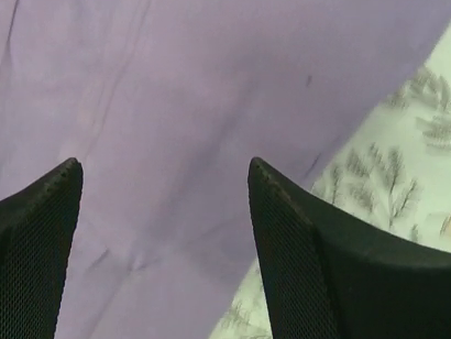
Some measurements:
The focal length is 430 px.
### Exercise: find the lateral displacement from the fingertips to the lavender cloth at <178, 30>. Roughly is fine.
right 8 mm

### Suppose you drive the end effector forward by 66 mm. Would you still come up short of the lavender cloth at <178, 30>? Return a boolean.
true

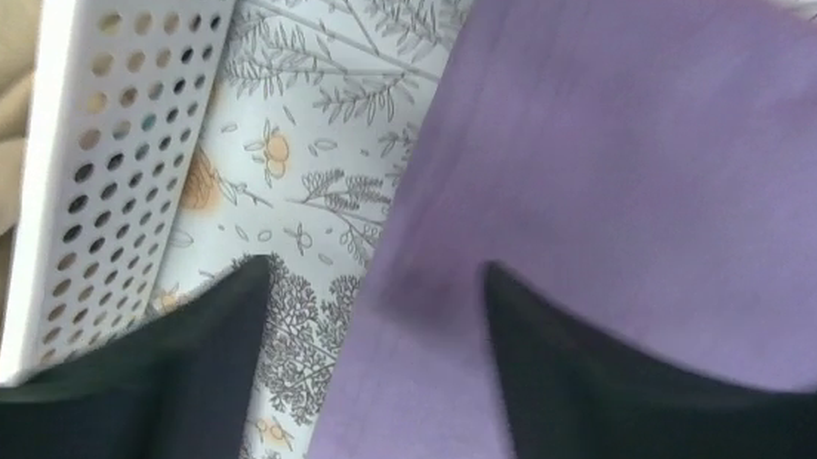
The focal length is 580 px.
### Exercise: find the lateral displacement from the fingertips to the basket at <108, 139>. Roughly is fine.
left 80 mm

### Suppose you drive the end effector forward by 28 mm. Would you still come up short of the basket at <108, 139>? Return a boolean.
true

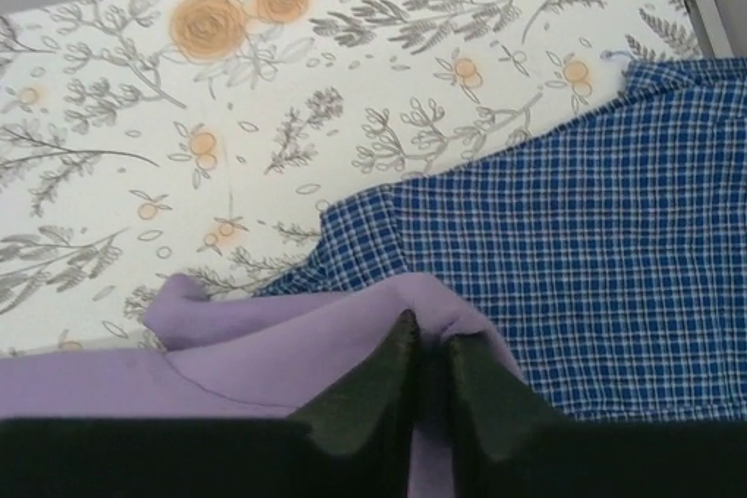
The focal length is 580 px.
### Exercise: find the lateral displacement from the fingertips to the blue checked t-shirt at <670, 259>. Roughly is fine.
right 101 mm

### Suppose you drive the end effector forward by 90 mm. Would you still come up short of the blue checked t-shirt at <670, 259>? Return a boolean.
false

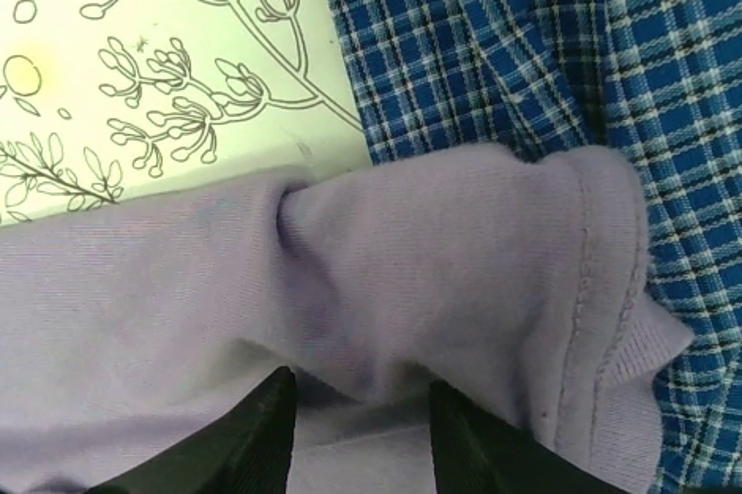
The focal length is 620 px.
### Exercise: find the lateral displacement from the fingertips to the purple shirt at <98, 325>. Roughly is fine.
left 67 mm

